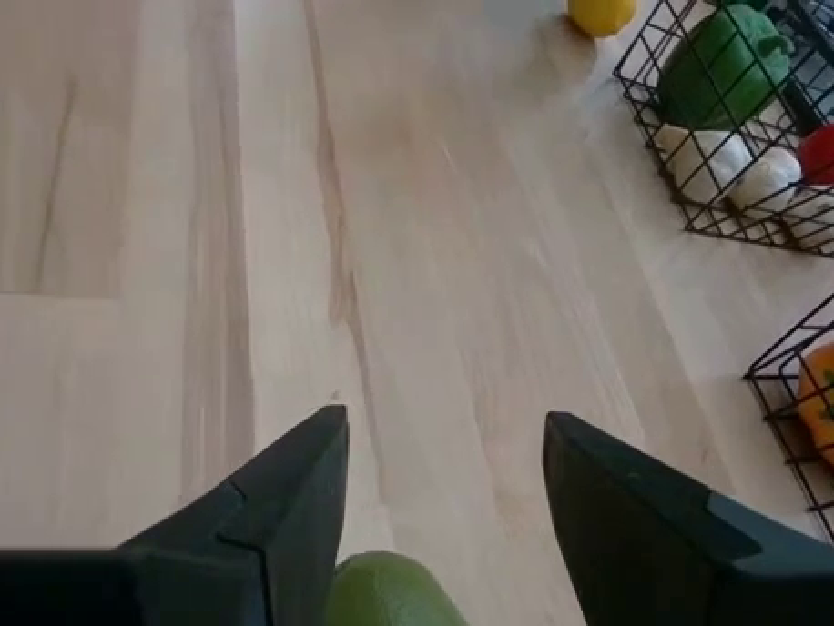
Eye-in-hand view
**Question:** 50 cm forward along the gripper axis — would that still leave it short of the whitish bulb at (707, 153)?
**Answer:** No

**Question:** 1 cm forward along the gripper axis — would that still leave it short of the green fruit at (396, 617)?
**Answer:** Yes

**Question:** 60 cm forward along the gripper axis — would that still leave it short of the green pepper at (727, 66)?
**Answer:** No

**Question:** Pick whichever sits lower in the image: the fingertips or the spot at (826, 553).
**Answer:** The spot at (826, 553)

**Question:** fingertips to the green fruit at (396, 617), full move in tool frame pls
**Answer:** Left by 1.1 cm, down by 7.2 cm, forward by 2.5 cm

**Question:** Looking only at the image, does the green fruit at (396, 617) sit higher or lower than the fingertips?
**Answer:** Lower

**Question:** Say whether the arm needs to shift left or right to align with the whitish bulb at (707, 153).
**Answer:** Right

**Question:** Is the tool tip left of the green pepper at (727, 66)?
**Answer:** Yes

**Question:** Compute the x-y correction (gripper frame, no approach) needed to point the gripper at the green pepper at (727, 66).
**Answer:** Right by 21.8 cm, up by 8.6 cm

